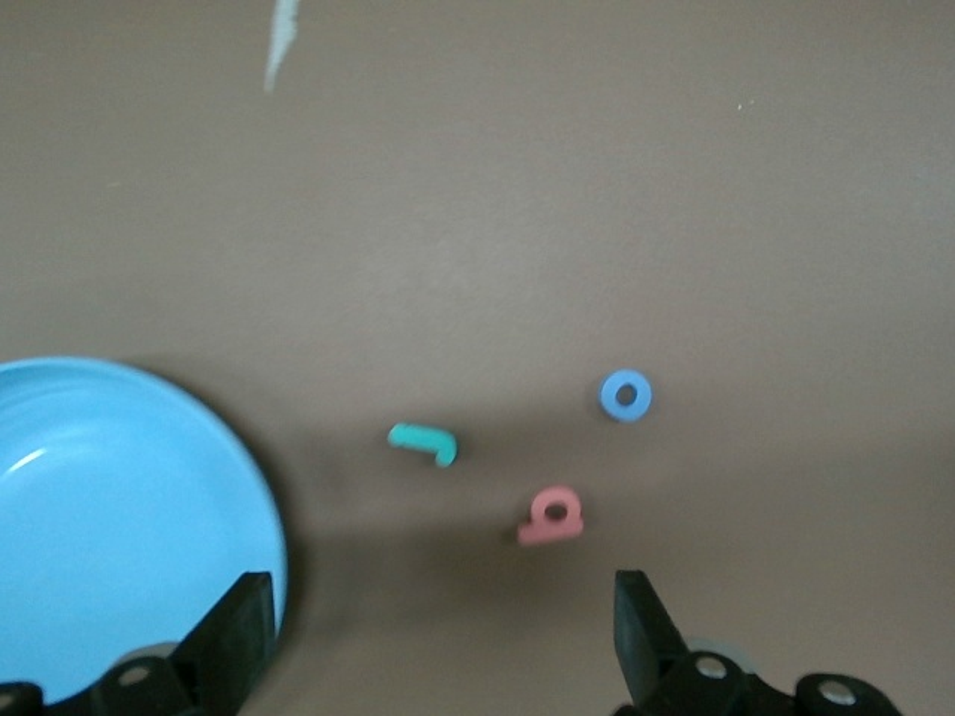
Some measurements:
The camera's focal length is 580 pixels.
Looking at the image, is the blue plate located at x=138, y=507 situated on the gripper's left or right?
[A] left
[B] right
[A]
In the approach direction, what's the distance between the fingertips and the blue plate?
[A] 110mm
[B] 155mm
[A]
